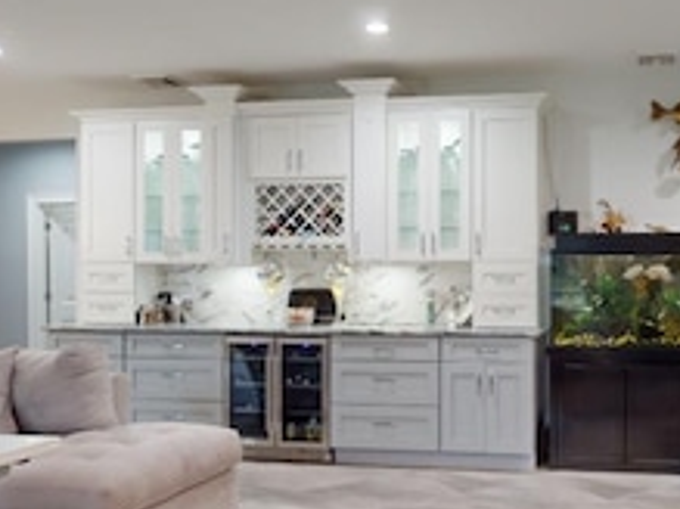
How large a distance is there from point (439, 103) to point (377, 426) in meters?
2.23

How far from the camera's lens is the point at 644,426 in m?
4.89

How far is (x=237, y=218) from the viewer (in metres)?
6.26

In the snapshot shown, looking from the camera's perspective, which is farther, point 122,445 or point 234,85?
point 234,85

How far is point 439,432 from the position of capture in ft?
17.7

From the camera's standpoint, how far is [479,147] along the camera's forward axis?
553cm

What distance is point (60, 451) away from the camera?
11.9 feet

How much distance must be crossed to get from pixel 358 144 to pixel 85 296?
237 centimetres

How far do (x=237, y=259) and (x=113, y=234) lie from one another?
3.19 feet

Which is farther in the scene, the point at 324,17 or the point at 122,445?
the point at 324,17

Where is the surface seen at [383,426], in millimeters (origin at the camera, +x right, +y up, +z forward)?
(329, -1154, 5543)

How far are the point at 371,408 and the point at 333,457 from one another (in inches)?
17.9

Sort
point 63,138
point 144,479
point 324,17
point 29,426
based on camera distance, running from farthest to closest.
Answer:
point 63,138 > point 324,17 > point 29,426 > point 144,479

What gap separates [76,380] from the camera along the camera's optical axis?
4110 mm

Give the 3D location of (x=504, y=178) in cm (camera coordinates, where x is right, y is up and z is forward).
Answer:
(113, 51, 546)

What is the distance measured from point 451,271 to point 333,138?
1.25m

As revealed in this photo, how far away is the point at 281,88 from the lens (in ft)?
21.6

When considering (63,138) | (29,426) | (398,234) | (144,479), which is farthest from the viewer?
(63,138)

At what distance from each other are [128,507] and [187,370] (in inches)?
113

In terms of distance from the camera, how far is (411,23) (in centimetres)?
481

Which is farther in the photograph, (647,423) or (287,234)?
(287,234)

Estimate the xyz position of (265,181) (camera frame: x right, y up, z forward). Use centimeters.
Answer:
(-46, 52, 624)

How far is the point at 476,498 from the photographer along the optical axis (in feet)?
15.0
